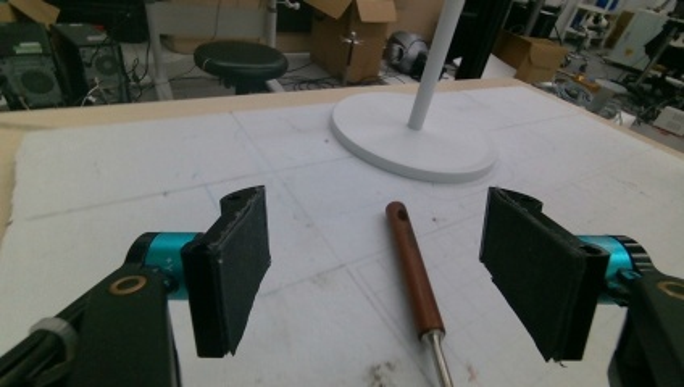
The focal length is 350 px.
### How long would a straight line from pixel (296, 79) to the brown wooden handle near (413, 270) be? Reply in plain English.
Just about 2.26m.

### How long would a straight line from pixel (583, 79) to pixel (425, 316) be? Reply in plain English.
Just about 2.84m.

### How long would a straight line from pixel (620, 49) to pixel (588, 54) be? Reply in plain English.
Just about 0.39m.

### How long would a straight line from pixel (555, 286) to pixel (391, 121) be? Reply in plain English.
Just about 0.39m.

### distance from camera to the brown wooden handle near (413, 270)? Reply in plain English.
That's 0.24m.

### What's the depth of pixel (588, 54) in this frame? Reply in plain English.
Roughly 4.34m from the viewpoint.

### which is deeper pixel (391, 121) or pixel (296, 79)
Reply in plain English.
Farther: pixel (296, 79)

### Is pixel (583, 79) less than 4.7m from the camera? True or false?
True.

